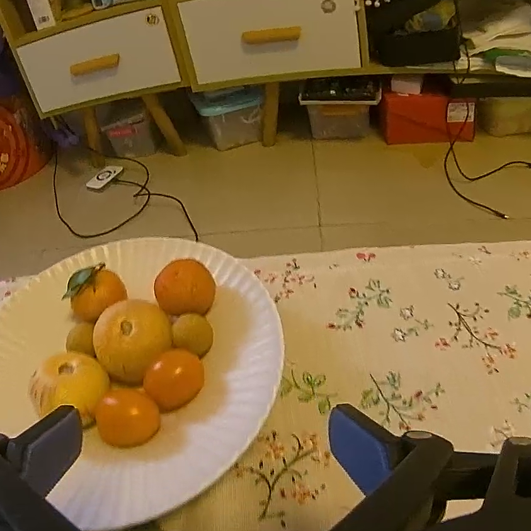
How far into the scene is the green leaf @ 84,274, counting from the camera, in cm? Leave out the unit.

30.1

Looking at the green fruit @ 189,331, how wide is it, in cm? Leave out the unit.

2.5

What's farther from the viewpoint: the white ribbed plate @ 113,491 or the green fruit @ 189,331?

green fruit

